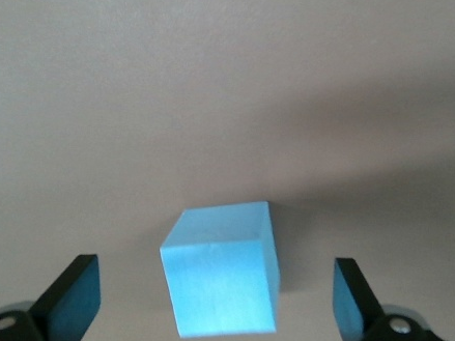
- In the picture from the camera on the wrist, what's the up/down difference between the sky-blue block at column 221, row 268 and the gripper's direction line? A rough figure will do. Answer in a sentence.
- To bring the jaws onto the sky-blue block at column 221, row 268 vertically in the wrist view, the gripper should travel 28 mm down.
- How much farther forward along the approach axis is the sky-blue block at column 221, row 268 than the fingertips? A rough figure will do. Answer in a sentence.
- Measured along the approach axis, the fingertips are short of the sky-blue block at column 221, row 268 by 51 mm.
